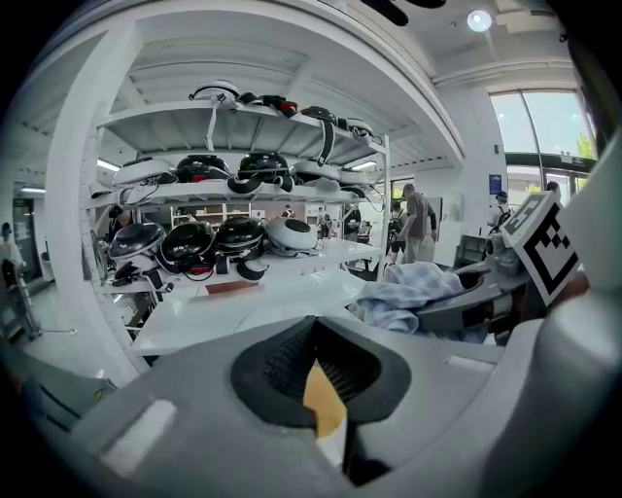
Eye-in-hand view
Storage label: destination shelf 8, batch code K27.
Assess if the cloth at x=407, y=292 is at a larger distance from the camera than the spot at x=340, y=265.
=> No.
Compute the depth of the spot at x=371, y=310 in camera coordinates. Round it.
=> Roughly 6 inches from the viewpoint.
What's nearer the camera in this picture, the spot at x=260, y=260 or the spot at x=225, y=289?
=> Pretty sure it's the spot at x=260, y=260.
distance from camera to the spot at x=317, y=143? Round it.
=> Around 38 inches.
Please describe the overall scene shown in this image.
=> The image is a wide fisheye view of a bright indoor space with white walls. A white shelving unit holds rounded black and white devices, and a gripper occupies the foreground. Several people can be seen in the background, and there are large windows on the right.
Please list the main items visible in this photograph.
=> Shelving, black and white devices, cloth, gripper, people
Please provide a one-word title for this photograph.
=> Workshop
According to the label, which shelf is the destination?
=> Shelf 8
